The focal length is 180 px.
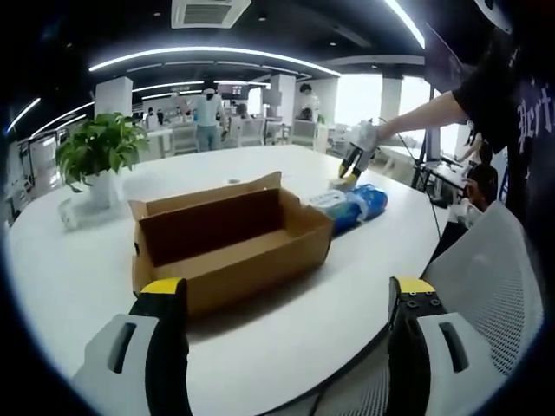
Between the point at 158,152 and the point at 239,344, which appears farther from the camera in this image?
the point at 158,152

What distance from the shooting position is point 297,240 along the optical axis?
23.7cm

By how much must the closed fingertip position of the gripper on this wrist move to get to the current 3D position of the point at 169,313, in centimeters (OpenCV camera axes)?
(-5.1, 0.2, -6.4)

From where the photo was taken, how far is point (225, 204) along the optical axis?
0.321 meters

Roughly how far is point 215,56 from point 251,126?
10.388ft

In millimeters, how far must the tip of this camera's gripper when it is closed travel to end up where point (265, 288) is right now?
139

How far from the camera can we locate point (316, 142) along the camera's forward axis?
11.392ft

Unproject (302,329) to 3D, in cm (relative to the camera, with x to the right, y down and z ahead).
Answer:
(2.2, 16.9, 19.7)

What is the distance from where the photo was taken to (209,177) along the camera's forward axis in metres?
0.659

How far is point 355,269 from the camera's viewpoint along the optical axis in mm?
299

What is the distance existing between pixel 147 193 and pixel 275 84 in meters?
6.828

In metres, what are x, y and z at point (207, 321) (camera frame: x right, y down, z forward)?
(-0.104, 0.162, 0.191)

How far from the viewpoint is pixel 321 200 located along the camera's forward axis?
1.295 feet

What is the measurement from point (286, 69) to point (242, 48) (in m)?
2.309

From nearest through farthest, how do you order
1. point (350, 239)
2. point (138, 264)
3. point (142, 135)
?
1. point (138, 264)
2. point (350, 239)
3. point (142, 135)

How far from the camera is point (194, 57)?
133.37 inches

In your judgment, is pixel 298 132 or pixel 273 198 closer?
pixel 273 198

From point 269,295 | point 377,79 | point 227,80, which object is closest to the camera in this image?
point 269,295

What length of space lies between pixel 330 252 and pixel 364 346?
0.642 feet

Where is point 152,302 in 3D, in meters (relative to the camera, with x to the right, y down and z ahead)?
(-0.068, 0.052, 0.065)

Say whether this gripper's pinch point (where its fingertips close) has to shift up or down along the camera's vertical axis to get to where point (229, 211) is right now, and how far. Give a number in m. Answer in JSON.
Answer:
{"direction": "up", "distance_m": 0.032}

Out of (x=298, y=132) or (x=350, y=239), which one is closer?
(x=350, y=239)

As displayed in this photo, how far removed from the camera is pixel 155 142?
241.5cm

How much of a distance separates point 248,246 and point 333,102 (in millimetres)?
6387

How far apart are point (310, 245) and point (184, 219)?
0.211 meters

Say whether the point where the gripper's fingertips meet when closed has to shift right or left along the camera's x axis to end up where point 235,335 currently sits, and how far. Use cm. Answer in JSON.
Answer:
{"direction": "left", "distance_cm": 6.1}

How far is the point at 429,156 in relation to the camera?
72.8cm
